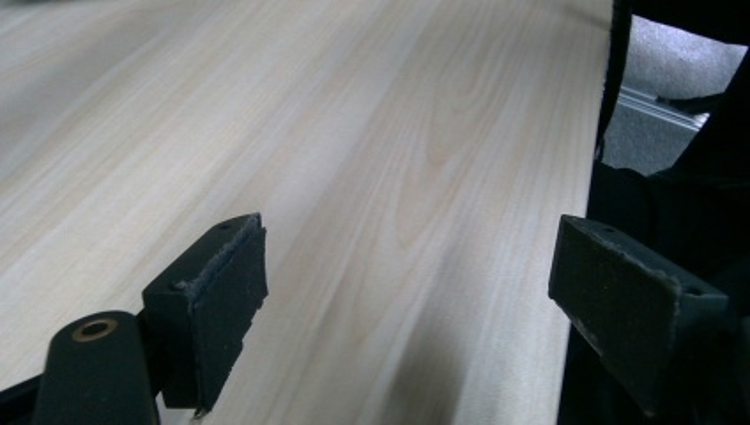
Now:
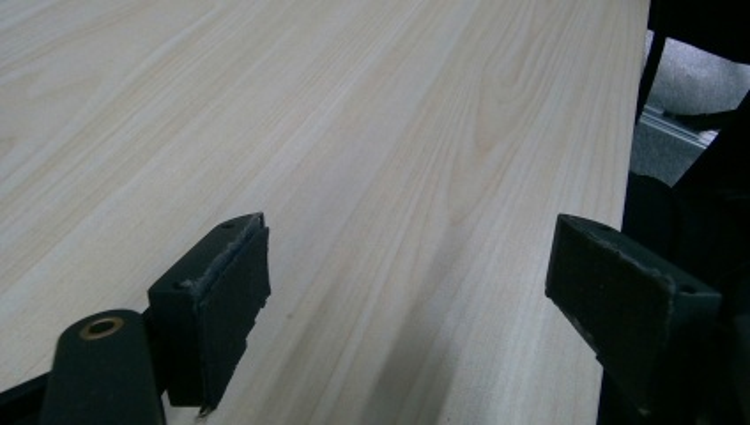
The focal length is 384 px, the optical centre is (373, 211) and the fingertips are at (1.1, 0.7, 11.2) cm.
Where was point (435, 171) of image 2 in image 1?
[384, 190]
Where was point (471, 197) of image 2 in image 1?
[422, 215]
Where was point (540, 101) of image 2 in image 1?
[497, 108]
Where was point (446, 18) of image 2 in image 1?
[400, 26]
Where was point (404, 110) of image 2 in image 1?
[352, 127]
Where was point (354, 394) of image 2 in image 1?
out of view
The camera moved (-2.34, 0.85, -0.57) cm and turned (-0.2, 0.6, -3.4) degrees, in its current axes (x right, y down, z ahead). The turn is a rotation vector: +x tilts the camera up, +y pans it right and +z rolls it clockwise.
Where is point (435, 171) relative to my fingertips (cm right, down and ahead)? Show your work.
Match in image 1: (384, 190)
Lens distortion: small
Corrected for the turn = (384, 190) rotated by (0.2, -0.6, 3.4) degrees = (381, 189)
Disparity in x = 381 - 435 = -54 px
Pixels from centre = 381 - 373 = 8 px
Depth = (focal length * move right - pixels from centre * move ahead) / disparity = (384 * (-2.34) - 8 * (-0.57)) / (-54) = (-898.56 - (-4.56)) / (-54) = -894 / (-54) = 16.6 cm
Right of the camera = (x - centre x) * depth / focal length = (435 - 373) * 16.6 / 384 = 2.7 cm
Down from the camera = (y - centre y) * depth / focal length = (171 - 211) * 16.6 / 384 = -1.7 cm
Offset = (right, down, depth) - fingertips = (2.7, -1.7, 16.6) - (1.1, 0.7, 11.2) = (1.6, -2.4, 5.4) cm
Would the fingertips close on that exact spot? no
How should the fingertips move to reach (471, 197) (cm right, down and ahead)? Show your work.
Match in image 1: (422, 215)
Lens distortion: small
Corrected for the turn = (422, 215) rotated by (0.2, -0.6, 3.4) degrees = (418, 216)
Disparity in x = 418 - 471 = -53 px
Pixels from centre = 418 - 373 = 45 px
Depth = (focal length * move right - pixels from centre * move ahead) / disparity = (384 * (-2.34) - 45 * (-0.57)) / (-53) = (-898.56 - (-25.65)) / (-53) = -872.91 / (-53) = 16.5 cm
Right of the camera = (x - centre x) * depth / focal length = (471 - 373) * 16.5 / 384 = 4.2 cm
Down from the camera = (y - centre y) * depth / focal length = (197 - 211) * 16.5 / 384 = -0.6 cm
Offset = (right, down, depth) - fingertips = (4.2, -0.6, 16.5) - (1.1, 0.7, 11.2) = (3.1, -1.3, 5.3) cm
Would the fingertips close on that exact spot? no
